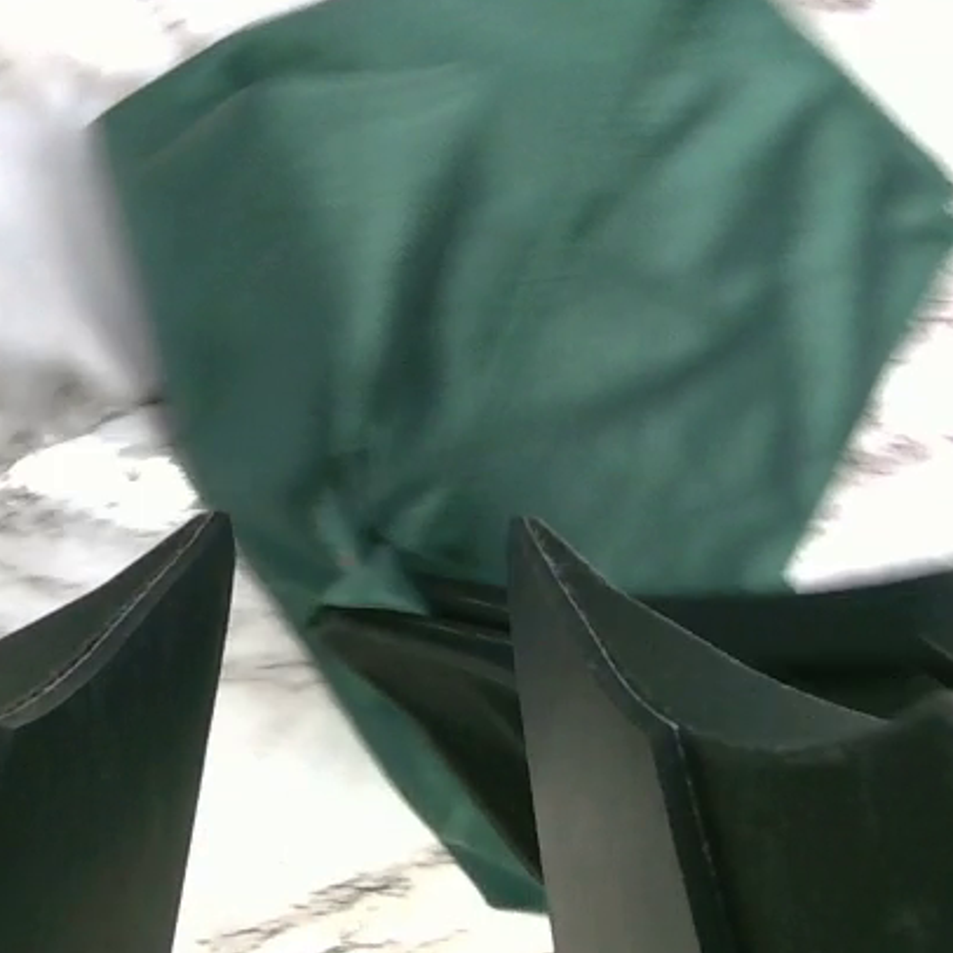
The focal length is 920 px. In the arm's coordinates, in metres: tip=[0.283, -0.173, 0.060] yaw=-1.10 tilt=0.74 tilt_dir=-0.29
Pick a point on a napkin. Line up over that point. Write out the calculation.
Napkin: pixel (545, 278)
Spot straight below the gripper: (247, 443)
Gap right in the image ≈ 0.081 m
Gap up in the image ≈ 0.025 m
Image right, in the arm's axes = (cos(yaw), sin(yaw)) = (cos(-1.10), sin(-1.10)) = (0.454, -0.891)
Image up, in the arm's axes = (-sin(yaw), cos(yaw)) = (0.891, 0.454)
Move = gap right * image right + gap up * image up = 0.081 * (0.454, -0.891) + 0.025 * (0.891, 0.454) = (0.059, -0.061) m
New position = tip + move = (0.283, -0.173) + (0.059, -0.061) = (0.342, -0.234) m
Length of the move = sqrt(0.059^2 + (-0.061)^2) = 0.085 m
Already lined up (within 0.02 m)? 0.085 >= 0.02, so no
